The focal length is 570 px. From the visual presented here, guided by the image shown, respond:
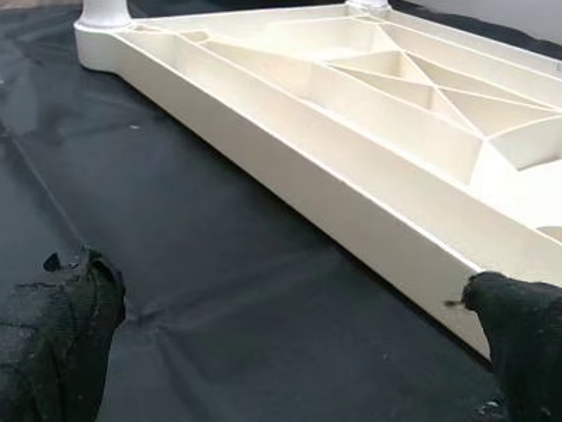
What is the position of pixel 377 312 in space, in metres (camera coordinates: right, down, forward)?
(0.042, 0.044, 0.250)

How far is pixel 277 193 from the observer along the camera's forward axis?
1.069 ft

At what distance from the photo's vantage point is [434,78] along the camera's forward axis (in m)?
0.48

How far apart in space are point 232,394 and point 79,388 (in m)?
0.13

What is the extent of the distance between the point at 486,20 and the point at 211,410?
768mm

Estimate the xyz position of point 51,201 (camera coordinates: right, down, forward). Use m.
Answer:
(-0.123, -0.005, 0.301)

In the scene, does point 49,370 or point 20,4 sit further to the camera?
point 20,4

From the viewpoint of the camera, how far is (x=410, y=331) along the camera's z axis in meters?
0.24

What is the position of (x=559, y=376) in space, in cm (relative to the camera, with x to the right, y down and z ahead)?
(3.7, 2.2, 7.7)

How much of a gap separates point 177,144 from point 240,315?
170 mm

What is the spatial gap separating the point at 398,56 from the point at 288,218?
0.872 feet

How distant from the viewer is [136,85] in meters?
0.46

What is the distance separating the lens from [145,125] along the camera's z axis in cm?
39.8

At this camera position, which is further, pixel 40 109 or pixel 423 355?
pixel 40 109

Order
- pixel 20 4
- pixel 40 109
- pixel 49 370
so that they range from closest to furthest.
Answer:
pixel 49 370 < pixel 40 109 < pixel 20 4

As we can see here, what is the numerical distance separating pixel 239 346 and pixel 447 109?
259 mm

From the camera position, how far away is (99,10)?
0.48 m

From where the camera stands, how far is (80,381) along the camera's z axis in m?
0.08

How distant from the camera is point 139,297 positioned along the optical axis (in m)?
0.24

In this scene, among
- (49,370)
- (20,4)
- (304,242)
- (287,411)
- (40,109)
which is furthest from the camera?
(20,4)

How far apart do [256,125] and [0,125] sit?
17.8cm

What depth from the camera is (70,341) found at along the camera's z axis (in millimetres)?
75
